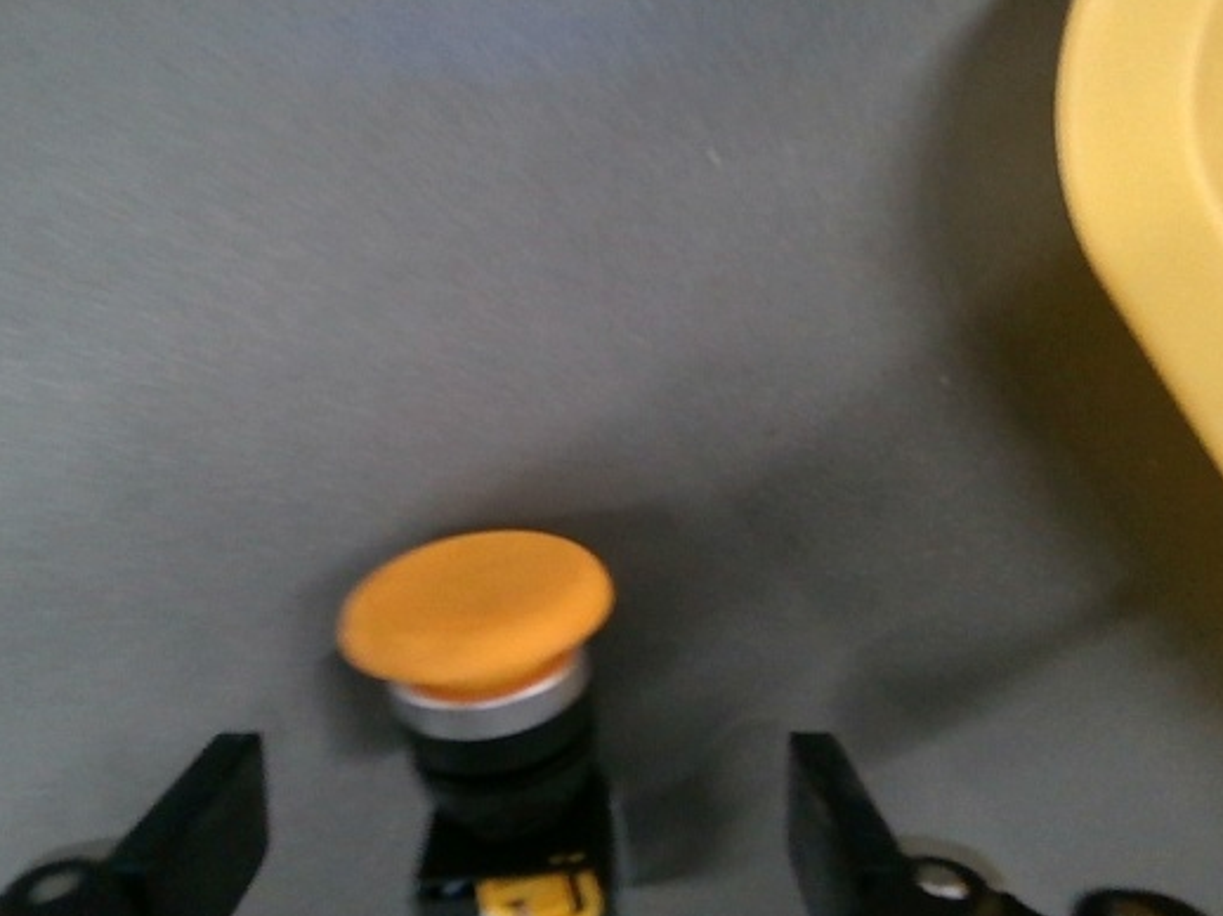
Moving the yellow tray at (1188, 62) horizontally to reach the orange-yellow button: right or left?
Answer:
Left.
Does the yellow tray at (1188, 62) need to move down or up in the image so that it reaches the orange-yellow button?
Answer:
Down.
